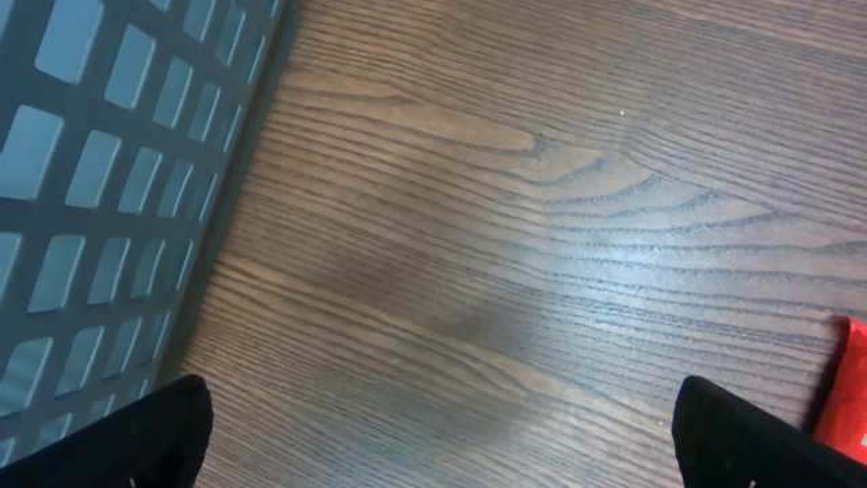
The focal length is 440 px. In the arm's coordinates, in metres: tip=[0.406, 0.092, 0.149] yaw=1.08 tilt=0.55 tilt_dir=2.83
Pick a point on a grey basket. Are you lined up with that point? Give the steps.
Grey basket: at (130, 82)
Going straight down, the gripper lands at: (463, 327)
Offset right in the picture ≈ -0.108 m
Offset up in the picture ≈ 0.092 m
Picture right, in the arm's axes = (cos(yaw), sin(yaw)) = (cos(1.08), sin(1.08)) = (0.471, 0.882)
Picture up, in the arm's axes = (-sin(yaw), cos(yaw)) = (-0.882, 0.471)
Move = offset right * picture right + offset up * picture up = -0.108 * (0.471, 0.882) + 0.092 * (-0.882, 0.471) = (-0.132, -0.052) m
Goal = tip + move = (0.406, 0.092) + (-0.132, -0.052) = (0.274, 0.040) m
Length of the move = sqrt((-0.132)^2 + (-0.052)^2) = 0.142 m
Lined up (within 0.02 m)? 0.142 >= 0.02, so no
